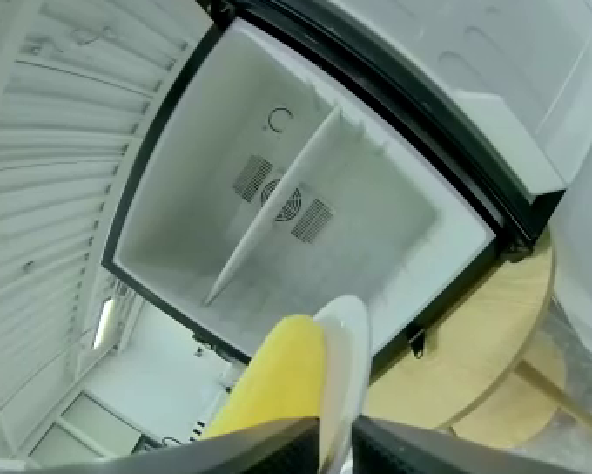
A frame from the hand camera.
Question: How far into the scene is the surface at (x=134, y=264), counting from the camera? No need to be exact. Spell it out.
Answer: forty-one centimetres

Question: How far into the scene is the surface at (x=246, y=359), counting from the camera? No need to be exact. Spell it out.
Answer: thirty-nine centimetres

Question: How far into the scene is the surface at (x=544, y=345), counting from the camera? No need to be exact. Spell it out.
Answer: forty-six centimetres

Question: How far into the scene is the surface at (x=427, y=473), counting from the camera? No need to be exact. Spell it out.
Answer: five centimetres

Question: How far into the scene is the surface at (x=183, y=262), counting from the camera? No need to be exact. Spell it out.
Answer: forty-nine centimetres

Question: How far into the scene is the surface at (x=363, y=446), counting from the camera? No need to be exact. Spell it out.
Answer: eight centimetres

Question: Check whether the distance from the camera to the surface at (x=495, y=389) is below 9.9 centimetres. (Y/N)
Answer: N

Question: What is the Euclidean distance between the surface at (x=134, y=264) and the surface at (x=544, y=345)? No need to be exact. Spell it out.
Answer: ninety-four centimetres

